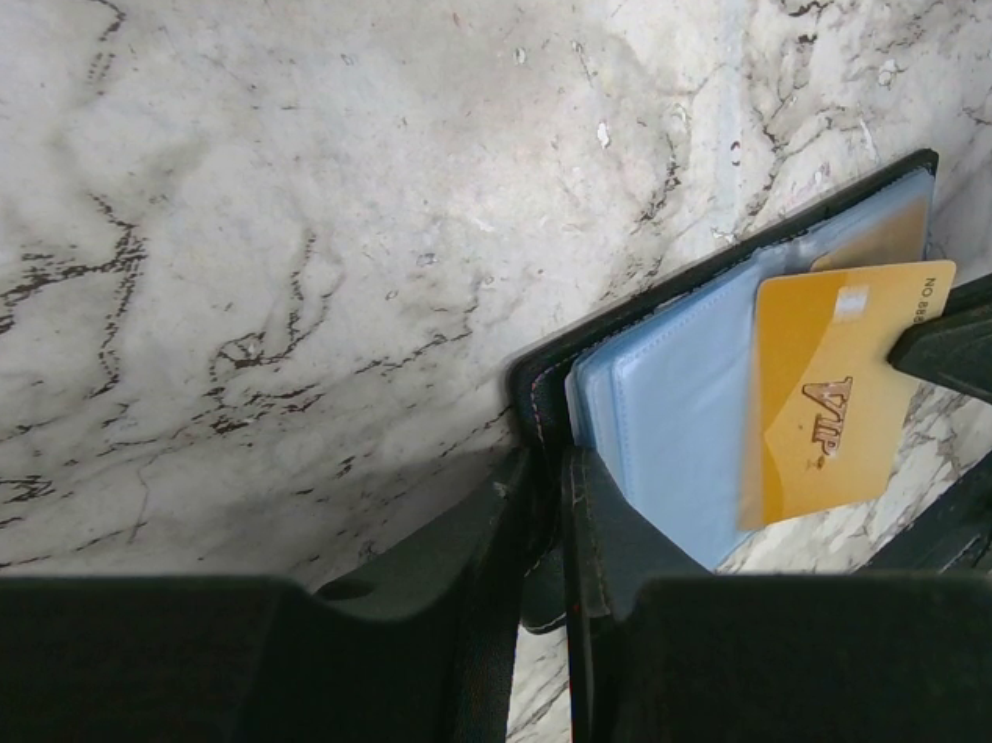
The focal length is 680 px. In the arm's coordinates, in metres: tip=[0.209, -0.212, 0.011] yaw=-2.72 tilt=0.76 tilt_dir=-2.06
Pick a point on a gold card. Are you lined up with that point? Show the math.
Gold card: at (828, 405)
Where the gripper would land if it went straight down: (544, 459)
Offset right in the picture ≈ 0.092 m
Offset up in the picture ≈ -0.010 m (as if seen from straight overhead; perspective puts the point's pixel above the landing spot)
Picture right, in the arm's axes = (cos(yaw), sin(yaw)) = (cos(-2.72), sin(-2.72)) = (-0.912, -0.409)
Picture up, in the arm's axes = (-sin(yaw), cos(yaw)) = (0.409, -0.912)
Move = offset right × picture right + offset up × picture up = 0.092 × (-0.912, -0.409) + (-0.010) × (0.409, -0.912) = (-0.088, -0.029) m
Target = tip + move = (0.209, -0.212) + (-0.088, -0.029) = (0.121, -0.241) m
Length of the move = √((-0.088)² + (-0.029)²) = 0.093 m
Lined up (within 0.02 m)? 0.093 ≥ 0.02, so no
